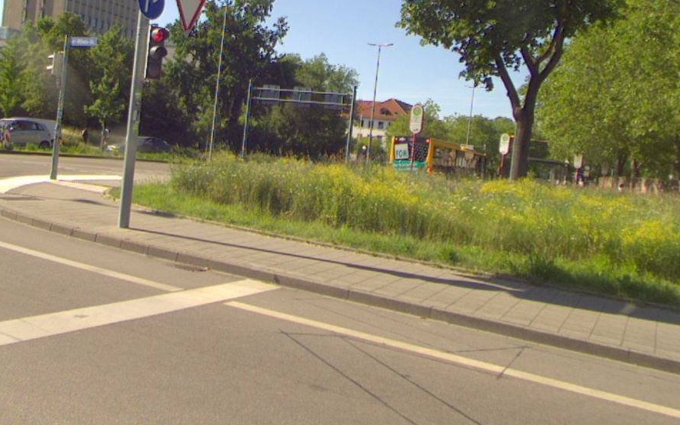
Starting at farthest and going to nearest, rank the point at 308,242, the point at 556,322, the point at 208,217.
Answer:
the point at 208,217 → the point at 308,242 → the point at 556,322

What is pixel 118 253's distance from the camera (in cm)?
1017

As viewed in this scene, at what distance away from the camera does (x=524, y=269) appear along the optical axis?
11.9 metres

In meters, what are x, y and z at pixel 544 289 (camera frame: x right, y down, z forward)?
(2.79, 1.01, 11.42)

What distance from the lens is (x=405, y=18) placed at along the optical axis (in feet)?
87.8

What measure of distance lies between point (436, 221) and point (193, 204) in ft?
15.4

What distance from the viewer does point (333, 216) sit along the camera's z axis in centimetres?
1441

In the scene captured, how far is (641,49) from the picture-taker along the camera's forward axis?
139ft

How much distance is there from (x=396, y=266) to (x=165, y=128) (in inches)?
2693

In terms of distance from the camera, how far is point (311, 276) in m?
9.99

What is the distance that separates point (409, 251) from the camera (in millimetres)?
12509

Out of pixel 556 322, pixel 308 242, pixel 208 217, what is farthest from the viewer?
pixel 208 217

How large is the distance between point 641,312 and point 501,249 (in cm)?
306

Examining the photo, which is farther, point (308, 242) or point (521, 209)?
point (521, 209)

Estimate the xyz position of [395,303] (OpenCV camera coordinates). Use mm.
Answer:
(600, 1014, 9205)

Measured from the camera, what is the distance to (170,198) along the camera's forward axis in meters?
14.8

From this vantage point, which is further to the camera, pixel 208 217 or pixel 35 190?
pixel 35 190

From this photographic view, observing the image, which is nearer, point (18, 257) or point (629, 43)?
point (18, 257)

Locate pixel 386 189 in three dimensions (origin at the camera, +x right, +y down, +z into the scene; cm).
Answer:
(86, -44, 1532)

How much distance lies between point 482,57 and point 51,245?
18.9m

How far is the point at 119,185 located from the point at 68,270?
10.7m

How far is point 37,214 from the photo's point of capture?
40.1 ft

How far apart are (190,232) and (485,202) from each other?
756 centimetres
